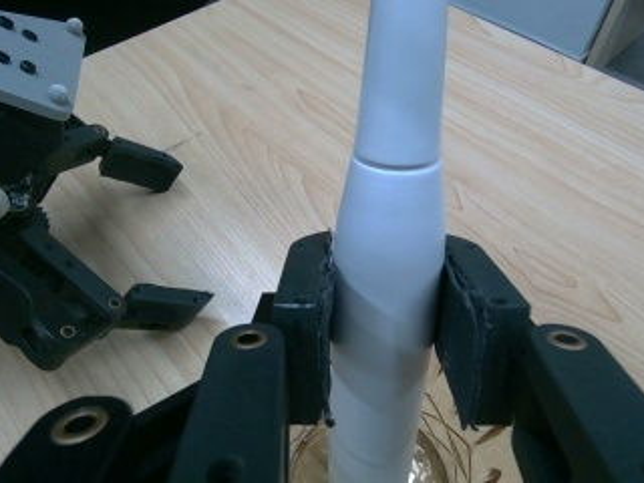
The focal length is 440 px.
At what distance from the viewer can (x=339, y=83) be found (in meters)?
0.332

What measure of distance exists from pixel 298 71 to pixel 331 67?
26mm

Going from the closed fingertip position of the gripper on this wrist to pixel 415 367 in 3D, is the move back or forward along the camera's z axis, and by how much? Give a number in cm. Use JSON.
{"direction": "back", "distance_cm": 1.7}

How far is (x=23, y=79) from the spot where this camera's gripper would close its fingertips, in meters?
0.126

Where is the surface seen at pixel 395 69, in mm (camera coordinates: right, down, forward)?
(13, -29, 73)

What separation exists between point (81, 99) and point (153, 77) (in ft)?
0.182

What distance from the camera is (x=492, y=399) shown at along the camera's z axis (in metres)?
0.075

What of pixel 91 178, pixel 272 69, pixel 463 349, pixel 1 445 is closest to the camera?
pixel 463 349

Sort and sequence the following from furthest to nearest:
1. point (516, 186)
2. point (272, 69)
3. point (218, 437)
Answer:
point (272, 69) > point (516, 186) > point (218, 437)

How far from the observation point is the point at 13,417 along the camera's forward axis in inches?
7.92

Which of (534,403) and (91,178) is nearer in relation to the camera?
(534,403)

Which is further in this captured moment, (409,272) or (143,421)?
(409,272)

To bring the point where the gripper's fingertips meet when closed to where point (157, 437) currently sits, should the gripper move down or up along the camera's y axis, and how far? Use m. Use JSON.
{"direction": "down", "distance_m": 0.022}

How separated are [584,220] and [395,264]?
0.213 meters

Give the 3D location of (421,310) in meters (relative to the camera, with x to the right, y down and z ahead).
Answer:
(0.021, 0.014, 0.089)

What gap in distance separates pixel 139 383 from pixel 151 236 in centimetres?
8.7

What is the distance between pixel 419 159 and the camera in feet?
0.258

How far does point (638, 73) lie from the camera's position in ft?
4.111

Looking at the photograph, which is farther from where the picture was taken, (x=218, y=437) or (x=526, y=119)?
(x=526, y=119)

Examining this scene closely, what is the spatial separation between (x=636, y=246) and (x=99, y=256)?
0.985 ft

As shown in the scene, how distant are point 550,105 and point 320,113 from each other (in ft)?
0.540

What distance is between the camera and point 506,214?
251 mm

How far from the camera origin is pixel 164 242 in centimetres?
25.6

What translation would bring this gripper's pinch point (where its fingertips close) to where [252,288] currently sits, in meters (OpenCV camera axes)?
(-0.051, 0.019, 0.122)

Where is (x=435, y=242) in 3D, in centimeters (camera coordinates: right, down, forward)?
(2.3, 0.0, 8.6)

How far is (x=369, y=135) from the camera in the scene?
80mm

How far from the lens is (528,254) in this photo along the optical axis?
0.234 m
